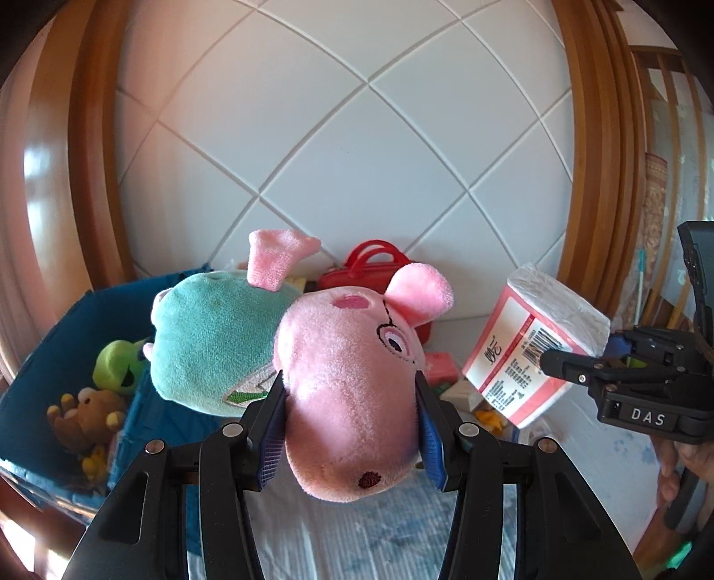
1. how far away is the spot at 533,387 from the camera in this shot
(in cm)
16.8 centimetres.
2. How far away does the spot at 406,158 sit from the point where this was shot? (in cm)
66.7 centimetres.
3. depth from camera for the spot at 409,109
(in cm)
59.7 centimetres.
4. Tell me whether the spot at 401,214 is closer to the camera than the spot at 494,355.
No.
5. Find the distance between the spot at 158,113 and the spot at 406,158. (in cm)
73.7 centimetres.
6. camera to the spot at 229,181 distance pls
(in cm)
63.3 centimetres.
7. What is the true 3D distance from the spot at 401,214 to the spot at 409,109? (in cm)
31.3 centimetres.
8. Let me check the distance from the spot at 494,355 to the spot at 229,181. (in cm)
72.6 centimetres.
